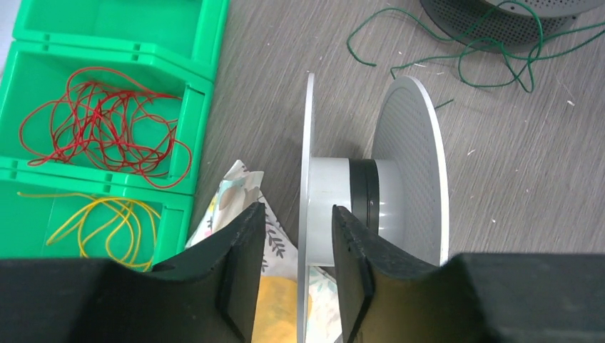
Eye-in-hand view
(1) Please tell me the depth of pixel (100, 178) as seen from the camera. Round it. Write numbers in words.
Solution: Ten inches
(2) Does pixel (518, 322) appear closer to the camera than pixel (263, 296) in this picture?
Solution: Yes
(3) distance from camera to pixel (561, 171)? Round it. Write numbers in words.
Solution: Thirteen inches
(4) How far does pixel (215, 63) lie from the point of view of this shot? Round it. Write numbers in words.
Solution: Thirteen inches
(5) Checking: how far is pixel (142, 23) from my camera right now? Round it. Write numbers in words.
Solution: Fifteen inches
(6) How far does pixel (17, 239) lie from the point of view of this shot? Round it. Write numbers in words.
Solution: Twelve inches
